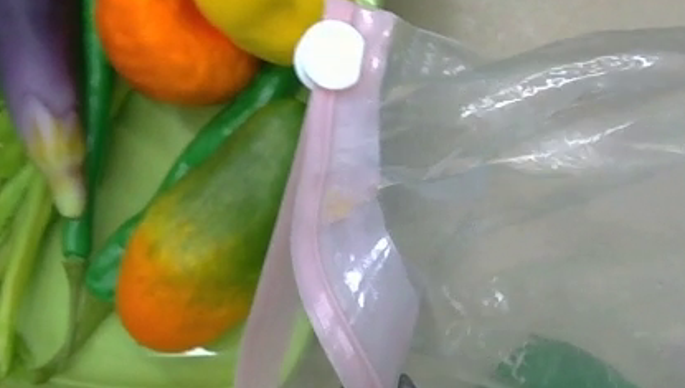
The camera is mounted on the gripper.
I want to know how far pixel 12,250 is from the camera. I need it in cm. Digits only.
35.2
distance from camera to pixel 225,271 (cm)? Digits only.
28.9
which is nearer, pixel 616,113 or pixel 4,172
pixel 616,113
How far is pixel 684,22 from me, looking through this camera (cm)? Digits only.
31.4
